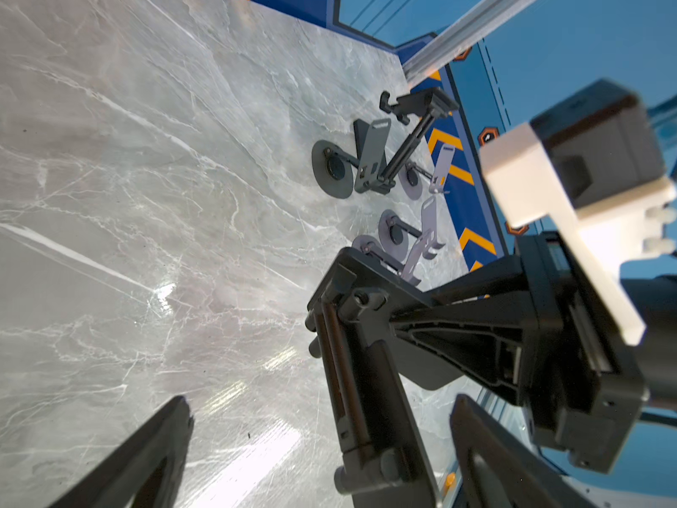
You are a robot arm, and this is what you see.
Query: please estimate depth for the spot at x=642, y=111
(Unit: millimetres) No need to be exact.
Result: about 91 mm
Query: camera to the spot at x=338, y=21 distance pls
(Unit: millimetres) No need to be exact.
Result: about 479 mm
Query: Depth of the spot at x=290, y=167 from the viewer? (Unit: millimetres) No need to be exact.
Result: about 359 mm
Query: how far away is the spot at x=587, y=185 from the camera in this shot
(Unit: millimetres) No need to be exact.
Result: about 104 mm
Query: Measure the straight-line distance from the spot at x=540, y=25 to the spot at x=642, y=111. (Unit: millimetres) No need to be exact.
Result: about 663 mm
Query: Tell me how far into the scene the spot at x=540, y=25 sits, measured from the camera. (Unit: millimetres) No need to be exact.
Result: about 558 mm
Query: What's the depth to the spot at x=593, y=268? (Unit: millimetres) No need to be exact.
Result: about 115 mm
